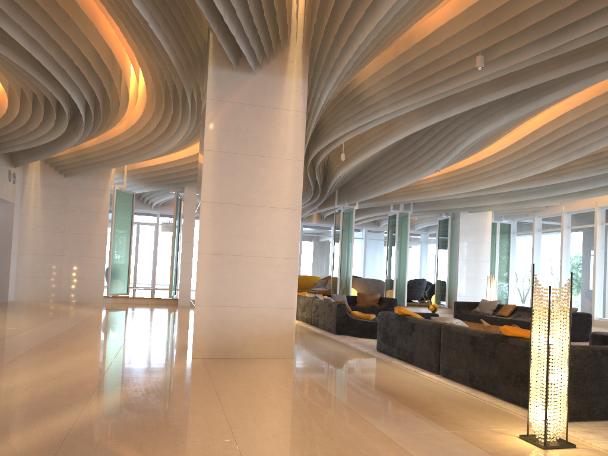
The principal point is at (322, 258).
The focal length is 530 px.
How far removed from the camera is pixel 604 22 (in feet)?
16.1

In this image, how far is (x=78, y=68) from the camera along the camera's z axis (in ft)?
24.4

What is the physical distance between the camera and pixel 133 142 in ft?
37.5

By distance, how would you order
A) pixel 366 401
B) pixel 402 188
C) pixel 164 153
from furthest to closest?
pixel 402 188 > pixel 164 153 > pixel 366 401

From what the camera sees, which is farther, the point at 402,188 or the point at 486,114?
the point at 402,188

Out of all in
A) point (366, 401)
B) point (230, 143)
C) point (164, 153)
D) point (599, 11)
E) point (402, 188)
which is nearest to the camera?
point (366, 401)

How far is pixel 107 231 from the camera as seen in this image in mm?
15249

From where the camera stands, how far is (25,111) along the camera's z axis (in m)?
10.3

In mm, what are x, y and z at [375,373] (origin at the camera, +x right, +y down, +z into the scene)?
(589, 1274, 5817)

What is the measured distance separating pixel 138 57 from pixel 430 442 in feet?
21.4

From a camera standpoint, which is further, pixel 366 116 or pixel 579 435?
pixel 366 116

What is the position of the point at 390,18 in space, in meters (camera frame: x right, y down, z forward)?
(0.67, -2.34, 5.15)

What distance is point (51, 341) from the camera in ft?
23.3

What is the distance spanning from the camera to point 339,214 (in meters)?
17.5

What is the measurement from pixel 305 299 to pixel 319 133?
3.67m

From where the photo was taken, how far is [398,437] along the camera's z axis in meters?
3.47

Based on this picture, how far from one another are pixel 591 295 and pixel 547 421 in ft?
45.6

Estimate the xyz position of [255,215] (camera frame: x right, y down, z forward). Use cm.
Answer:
(-83, -53, 650)

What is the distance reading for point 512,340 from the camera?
15.1 feet

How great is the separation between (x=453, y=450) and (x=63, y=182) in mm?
14608

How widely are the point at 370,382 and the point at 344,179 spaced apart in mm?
9999

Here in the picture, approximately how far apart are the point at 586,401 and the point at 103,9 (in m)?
6.47

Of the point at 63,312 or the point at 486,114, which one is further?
the point at 63,312
